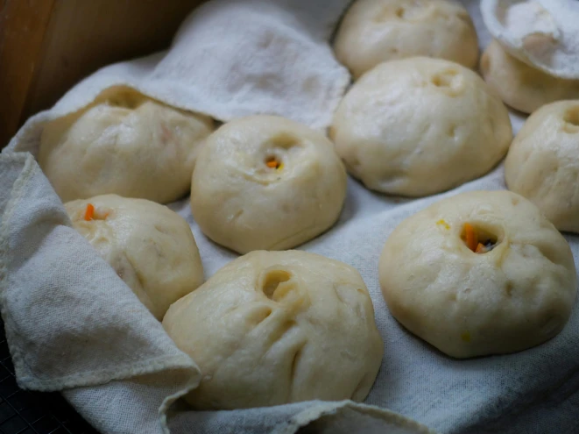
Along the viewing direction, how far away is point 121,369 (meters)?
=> Maybe 0.360 metres.
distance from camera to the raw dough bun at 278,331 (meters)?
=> About 0.365 metres.
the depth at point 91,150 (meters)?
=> Depth: 0.448 metres.
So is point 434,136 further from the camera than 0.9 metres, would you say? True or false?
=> false
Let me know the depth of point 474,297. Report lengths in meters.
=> Somewhere near 0.383 metres.
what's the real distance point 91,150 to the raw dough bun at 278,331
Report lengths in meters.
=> 0.143 metres
